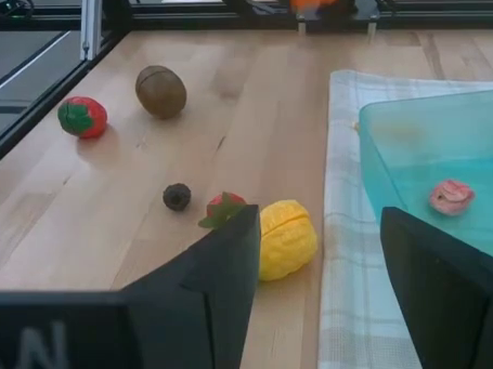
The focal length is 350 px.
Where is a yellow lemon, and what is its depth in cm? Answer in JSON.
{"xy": [288, 233], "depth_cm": 23.3}
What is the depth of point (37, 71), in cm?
223.5
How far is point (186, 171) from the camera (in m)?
0.336
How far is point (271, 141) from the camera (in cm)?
36.2
